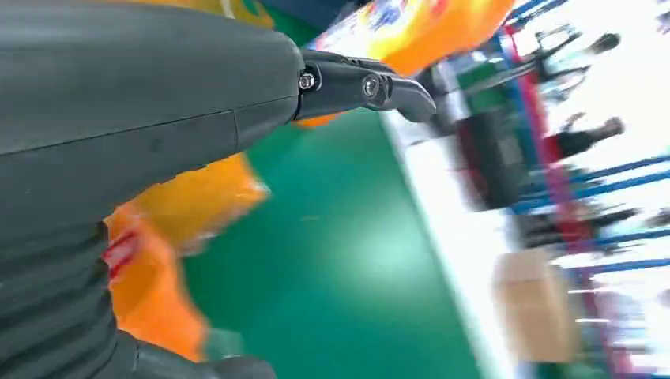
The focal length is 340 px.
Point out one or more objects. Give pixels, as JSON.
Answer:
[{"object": "bottle", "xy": [158, 301]}]

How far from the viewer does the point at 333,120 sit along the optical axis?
462 mm

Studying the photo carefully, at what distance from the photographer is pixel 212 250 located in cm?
26.6

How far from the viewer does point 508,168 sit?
830mm

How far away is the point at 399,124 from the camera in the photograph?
61.6 cm

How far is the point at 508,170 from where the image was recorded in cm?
82.9

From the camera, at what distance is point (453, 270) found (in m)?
0.59

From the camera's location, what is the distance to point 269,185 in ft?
1.10
